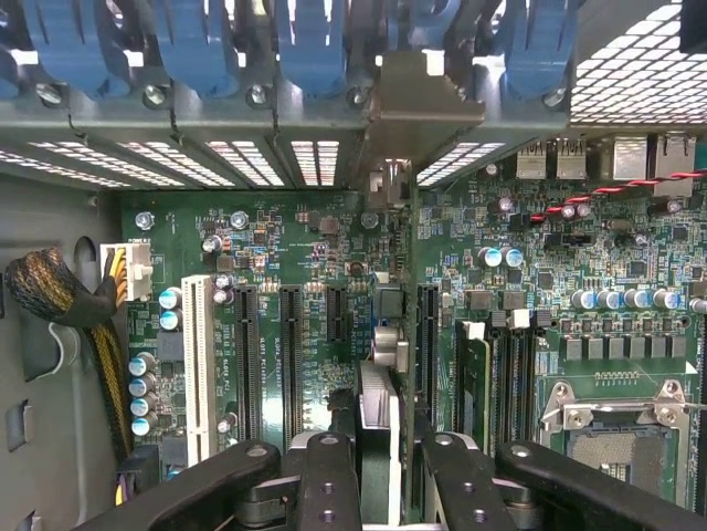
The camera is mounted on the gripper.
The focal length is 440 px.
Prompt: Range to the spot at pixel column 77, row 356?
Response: The camera is 17.0 cm from the spot at pixel column 77, row 356.

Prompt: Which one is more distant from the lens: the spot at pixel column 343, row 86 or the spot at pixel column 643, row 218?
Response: The spot at pixel column 643, row 218 is deeper.

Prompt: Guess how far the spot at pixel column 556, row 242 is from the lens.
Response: Around 19.9 cm.

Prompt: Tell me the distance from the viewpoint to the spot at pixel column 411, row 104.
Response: Somewhere near 8.4 cm.

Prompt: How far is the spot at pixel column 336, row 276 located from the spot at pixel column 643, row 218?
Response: Around 14.9 cm, point to point.

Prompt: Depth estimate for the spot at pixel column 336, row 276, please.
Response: Roughly 19.9 cm.

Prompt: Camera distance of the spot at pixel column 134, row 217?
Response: 19.2 cm, roughly.

